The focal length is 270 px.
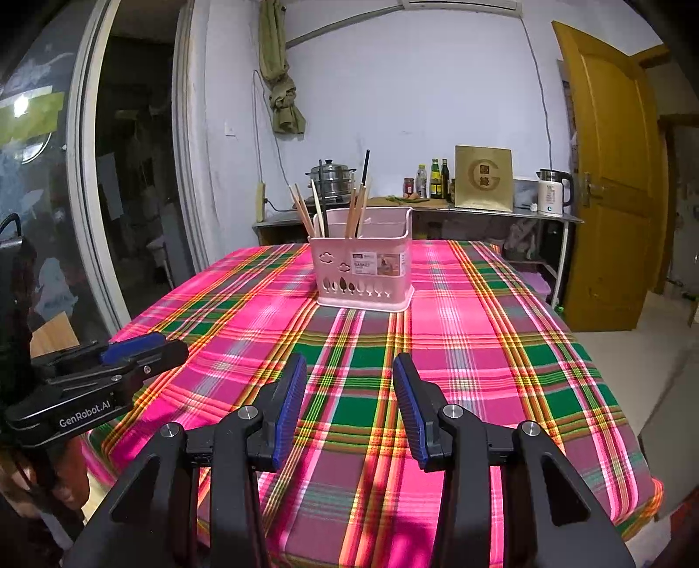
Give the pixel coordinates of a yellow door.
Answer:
(612, 174)

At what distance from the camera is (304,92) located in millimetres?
1472

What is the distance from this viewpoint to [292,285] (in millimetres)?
513

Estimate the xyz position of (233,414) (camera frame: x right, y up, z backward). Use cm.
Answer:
(-3.6, -3.8, -7.3)

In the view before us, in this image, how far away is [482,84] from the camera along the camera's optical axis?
1.13m

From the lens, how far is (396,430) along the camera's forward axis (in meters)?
0.20

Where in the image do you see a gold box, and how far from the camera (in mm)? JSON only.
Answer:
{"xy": [482, 176], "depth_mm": 1052}

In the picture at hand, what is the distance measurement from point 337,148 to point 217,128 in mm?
810

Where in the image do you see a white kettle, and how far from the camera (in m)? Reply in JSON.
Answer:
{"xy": [552, 192], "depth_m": 0.946}

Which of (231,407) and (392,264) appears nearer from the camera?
(231,407)

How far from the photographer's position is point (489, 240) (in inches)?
56.94

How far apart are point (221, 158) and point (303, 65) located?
0.99 meters

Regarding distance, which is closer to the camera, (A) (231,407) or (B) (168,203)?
(A) (231,407)

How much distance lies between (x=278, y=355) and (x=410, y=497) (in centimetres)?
22.4

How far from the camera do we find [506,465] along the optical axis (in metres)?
0.06

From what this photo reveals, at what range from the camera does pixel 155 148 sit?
2.04 m

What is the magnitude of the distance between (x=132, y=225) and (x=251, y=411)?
3126 mm

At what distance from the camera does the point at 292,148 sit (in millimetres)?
1684

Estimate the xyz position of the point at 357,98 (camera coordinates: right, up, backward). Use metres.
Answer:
(0.061, 1.270, -1.413)

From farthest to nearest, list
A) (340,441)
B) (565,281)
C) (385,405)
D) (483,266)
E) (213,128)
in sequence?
1. (565,281)
2. (213,128)
3. (483,266)
4. (385,405)
5. (340,441)
